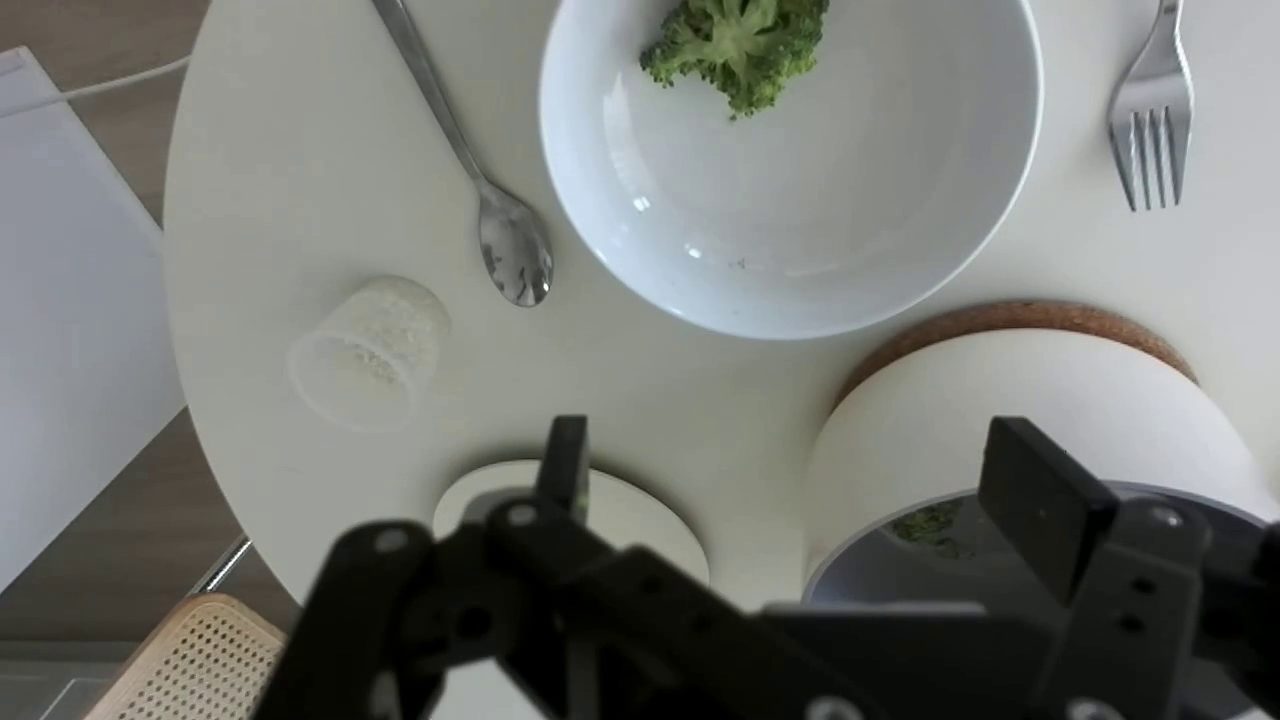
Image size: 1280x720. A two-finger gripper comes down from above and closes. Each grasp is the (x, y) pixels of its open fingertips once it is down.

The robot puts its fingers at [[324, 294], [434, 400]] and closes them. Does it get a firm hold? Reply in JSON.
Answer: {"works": true}

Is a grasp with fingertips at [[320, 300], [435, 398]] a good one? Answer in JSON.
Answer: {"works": true}

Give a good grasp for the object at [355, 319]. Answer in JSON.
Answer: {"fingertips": [[307, 302], [443, 400]]}

